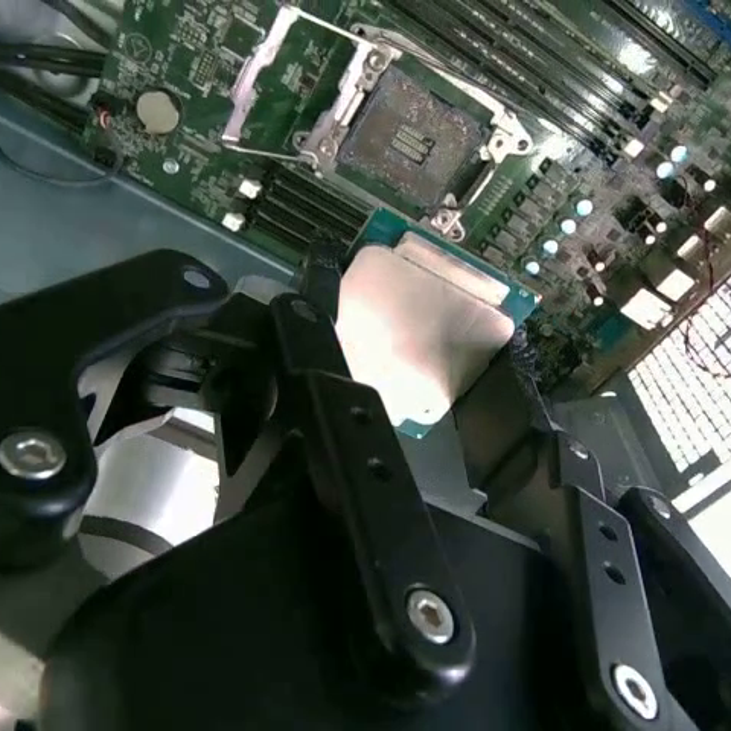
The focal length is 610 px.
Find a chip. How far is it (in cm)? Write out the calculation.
Pixel: (408, 140)
Edge pixels: (361, 112), (459, 171)
Apparent size = √((459 - 361)² + (171 - 112)²) = 114 px
Physical size ≈ 5.7 cm
Depth = focal length · physical size / apparent size = 610 · 5.7 / 114 = 30.5 cm
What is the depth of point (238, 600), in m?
0.06
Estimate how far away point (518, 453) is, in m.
0.13
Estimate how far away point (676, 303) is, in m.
0.32
